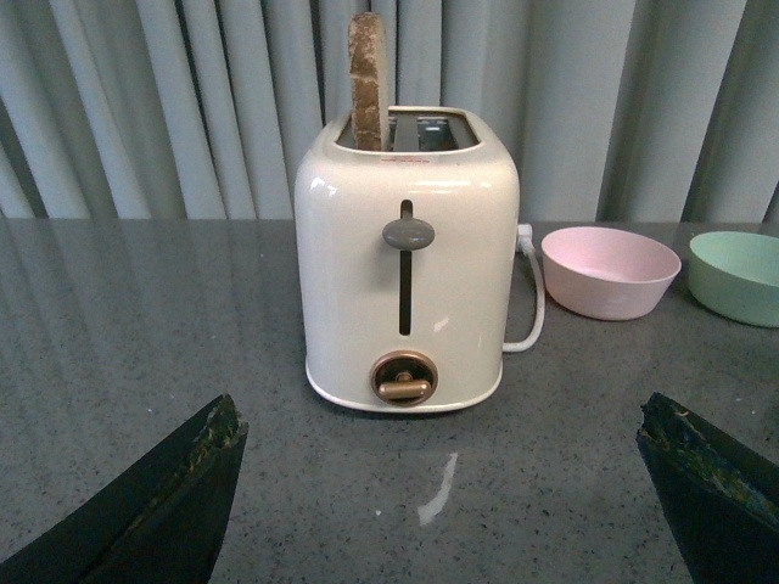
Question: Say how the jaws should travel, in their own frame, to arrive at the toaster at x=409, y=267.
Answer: Right: 2 mm / down: 39 mm / forward: 143 mm.

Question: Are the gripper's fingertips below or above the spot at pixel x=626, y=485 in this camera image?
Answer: Above.

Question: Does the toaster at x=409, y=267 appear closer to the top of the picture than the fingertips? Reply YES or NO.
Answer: YES.

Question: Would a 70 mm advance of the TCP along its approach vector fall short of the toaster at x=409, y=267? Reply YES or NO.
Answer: YES.

